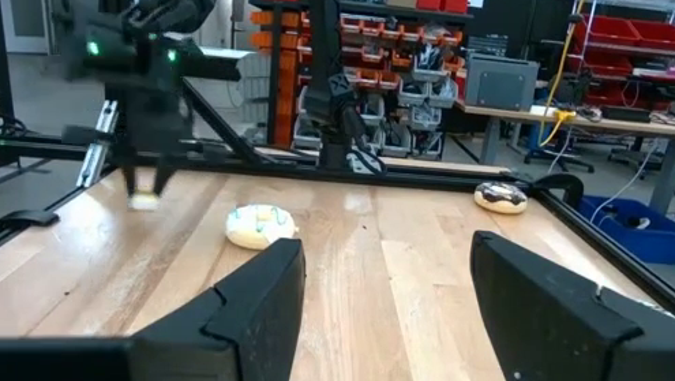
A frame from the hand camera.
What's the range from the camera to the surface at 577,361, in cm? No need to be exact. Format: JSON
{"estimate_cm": 7}

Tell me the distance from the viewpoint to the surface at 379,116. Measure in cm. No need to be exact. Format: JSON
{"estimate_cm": 228}

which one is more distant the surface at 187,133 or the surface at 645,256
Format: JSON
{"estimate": "surface at 645,256"}

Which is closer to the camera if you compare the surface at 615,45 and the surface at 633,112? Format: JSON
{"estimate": "surface at 633,112"}

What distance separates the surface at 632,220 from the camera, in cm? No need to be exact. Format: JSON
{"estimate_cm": 247}

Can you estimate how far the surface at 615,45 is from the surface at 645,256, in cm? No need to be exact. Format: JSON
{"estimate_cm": 173}

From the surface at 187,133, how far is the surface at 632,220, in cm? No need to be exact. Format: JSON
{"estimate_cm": 272}

